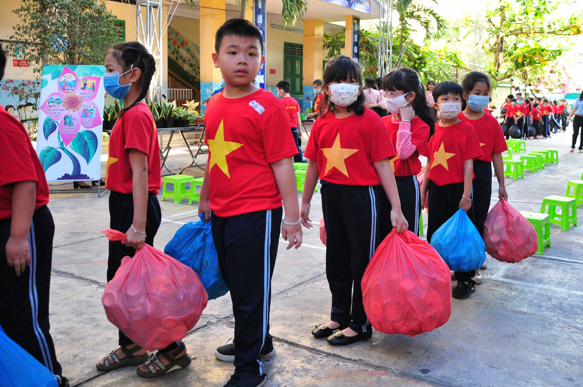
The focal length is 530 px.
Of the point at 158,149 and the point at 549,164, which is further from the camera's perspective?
the point at 549,164

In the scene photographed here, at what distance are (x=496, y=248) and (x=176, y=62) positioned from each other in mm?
16113

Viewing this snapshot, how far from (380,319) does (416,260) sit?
13.6 inches

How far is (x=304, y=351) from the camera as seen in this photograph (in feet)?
9.27

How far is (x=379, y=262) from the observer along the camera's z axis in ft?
8.81

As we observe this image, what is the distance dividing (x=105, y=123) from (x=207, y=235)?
5.37 metres

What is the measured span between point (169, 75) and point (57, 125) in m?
12.0

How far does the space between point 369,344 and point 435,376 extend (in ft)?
1.53

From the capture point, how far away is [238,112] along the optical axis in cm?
227

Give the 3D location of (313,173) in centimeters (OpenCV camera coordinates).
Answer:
(13, -12, 302)

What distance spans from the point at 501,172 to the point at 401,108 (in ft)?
3.72

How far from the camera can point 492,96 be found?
2475cm

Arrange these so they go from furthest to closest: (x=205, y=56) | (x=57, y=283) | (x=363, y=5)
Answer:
(x=363, y=5) > (x=205, y=56) > (x=57, y=283)

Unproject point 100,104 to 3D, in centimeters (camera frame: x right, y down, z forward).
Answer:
(-242, -112, 665)

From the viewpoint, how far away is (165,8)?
15.6 meters

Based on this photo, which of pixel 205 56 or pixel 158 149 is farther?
pixel 205 56

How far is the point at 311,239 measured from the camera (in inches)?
202

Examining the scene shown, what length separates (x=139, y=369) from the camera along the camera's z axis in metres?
2.55

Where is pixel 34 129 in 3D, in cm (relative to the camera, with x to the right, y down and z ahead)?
(-557, -138, 1138)

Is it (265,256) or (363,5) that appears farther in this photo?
(363,5)

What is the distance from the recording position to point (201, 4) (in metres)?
14.1

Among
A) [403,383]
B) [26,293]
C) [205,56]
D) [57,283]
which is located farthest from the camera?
[205,56]

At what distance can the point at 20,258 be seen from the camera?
6.60ft
